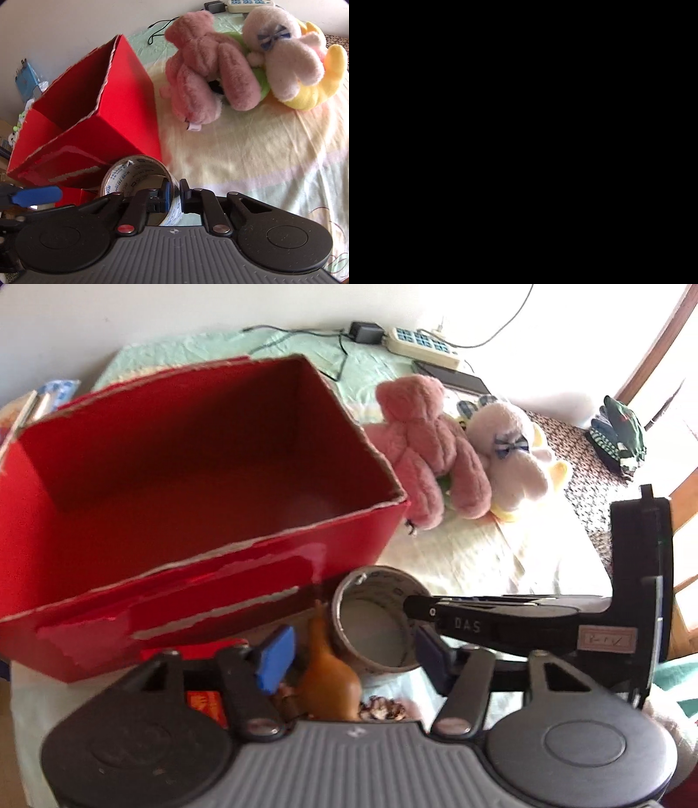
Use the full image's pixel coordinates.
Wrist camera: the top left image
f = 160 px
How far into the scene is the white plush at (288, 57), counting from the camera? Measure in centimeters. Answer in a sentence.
The estimated depth of the white plush at (288, 57) from the camera is 11 cm.
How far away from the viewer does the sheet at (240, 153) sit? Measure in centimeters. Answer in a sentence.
The sheet at (240, 153) has a depth from the camera of 19 cm.
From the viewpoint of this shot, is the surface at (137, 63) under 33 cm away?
yes
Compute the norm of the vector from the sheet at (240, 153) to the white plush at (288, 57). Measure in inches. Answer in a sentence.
The vector from the sheet at (240, 153) to the white plush at (288, 57) has a length of 5 in.
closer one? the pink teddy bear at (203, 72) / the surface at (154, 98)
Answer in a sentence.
In the comparison between the pink teddy bear at (203, 72) and the surface at (154, 98), the closer to the camera is the pink teddy bear at (203, 72).
